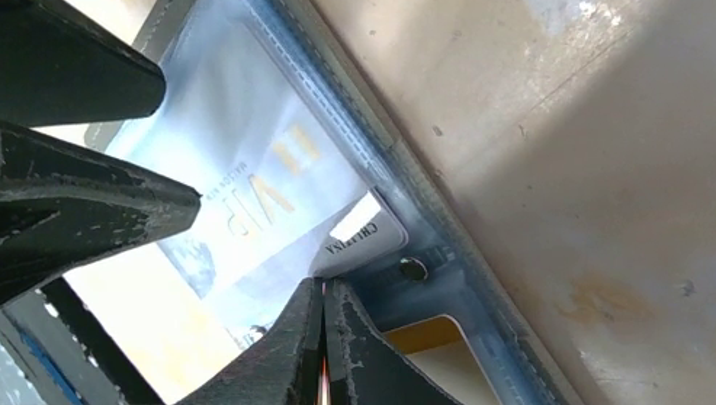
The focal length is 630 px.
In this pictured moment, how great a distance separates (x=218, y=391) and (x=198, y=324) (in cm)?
14.0

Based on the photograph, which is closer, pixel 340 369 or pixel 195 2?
pixel 340 369

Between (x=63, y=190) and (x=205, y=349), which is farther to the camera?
(x=205, y=349)

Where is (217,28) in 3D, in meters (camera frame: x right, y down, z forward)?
(-0.030, -0.037, 0.132)

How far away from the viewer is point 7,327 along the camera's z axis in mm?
367

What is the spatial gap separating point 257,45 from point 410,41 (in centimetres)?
3.5

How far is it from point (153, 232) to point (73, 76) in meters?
0.036

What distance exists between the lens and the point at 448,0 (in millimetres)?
102

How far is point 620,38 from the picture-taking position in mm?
88

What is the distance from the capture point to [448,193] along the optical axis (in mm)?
120

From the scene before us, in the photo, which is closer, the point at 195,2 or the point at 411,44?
the point at 411,44

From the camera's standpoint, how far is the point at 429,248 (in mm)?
124

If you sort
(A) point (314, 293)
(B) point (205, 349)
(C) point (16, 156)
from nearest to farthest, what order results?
(C) point (16, 156) → (A) point (314, 293) → (B) point (205, 349)

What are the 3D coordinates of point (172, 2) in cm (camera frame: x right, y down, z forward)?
(-4.2, -4.5, 14.1)

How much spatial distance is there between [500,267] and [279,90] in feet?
0.185

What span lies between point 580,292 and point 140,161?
0.390 ft

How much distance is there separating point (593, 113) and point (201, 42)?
85 millimetres

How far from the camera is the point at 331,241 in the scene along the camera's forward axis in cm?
13.8

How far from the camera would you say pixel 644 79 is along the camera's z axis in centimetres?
8.8

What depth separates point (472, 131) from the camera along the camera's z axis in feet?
0.360

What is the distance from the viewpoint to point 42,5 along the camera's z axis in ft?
0.362

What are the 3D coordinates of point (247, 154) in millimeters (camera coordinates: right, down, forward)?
(-25, -11, 142)

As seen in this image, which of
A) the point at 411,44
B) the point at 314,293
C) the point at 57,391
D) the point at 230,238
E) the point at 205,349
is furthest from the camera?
the point at 57,391
